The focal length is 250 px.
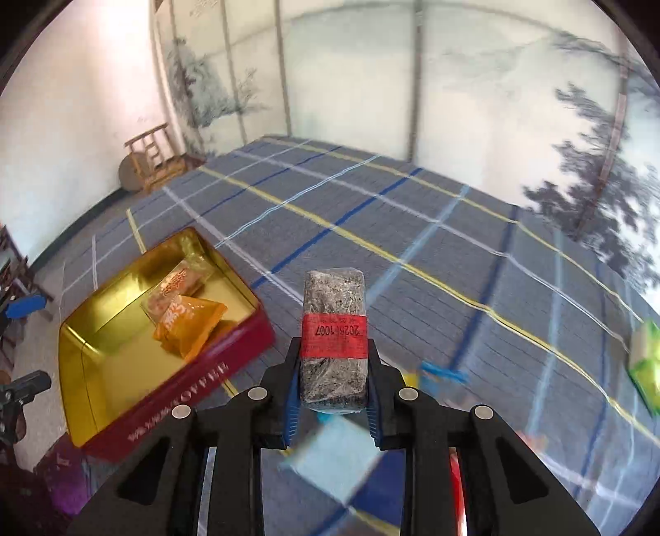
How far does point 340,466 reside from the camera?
0.134 meters

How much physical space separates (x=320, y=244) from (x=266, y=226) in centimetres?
8.9

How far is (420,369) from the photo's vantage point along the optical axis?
193 millimetres

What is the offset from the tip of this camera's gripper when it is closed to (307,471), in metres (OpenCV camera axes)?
(-0.017, 0.091, 0.003)

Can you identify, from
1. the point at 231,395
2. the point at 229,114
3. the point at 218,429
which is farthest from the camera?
the point at 229,114

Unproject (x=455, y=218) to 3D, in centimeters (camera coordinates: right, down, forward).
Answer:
(18.5, -9.1, 33.8)

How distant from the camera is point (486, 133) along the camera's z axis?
1.386 feet

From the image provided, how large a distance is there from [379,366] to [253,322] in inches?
4.58

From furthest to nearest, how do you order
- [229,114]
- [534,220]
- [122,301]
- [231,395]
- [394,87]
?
[229,114] > [394,87] > [534,220] > [122,301] > [231,395]

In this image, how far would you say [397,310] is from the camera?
0.236 metres

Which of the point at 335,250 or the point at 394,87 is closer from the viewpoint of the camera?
the point at 335,250

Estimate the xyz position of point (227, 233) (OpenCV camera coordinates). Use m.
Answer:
(-0.145, -0.066, 0.333)

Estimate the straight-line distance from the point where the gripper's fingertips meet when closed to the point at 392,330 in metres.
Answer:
0.108

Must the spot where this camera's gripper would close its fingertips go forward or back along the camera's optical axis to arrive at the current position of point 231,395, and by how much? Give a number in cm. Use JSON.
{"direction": "forward", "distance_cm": 5.4}

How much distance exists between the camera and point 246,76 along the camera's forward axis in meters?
0.808

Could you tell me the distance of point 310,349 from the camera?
0.321 ft

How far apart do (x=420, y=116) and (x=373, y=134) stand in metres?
0.158

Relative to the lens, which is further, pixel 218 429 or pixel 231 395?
pixel 231 395

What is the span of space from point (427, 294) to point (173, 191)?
1.774ft

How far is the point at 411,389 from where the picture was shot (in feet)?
0.258

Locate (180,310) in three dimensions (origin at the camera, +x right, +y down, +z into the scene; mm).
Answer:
(-140, 29, 206)

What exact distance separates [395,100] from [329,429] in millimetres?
692

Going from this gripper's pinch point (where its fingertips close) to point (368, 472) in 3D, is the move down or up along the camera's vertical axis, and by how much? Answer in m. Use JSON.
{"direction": "down", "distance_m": 0.090}

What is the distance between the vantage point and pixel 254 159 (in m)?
0.530

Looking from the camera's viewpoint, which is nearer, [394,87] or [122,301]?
[122,301]

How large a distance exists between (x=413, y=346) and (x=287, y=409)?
0.529 ft

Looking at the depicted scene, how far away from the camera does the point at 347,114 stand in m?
0.638
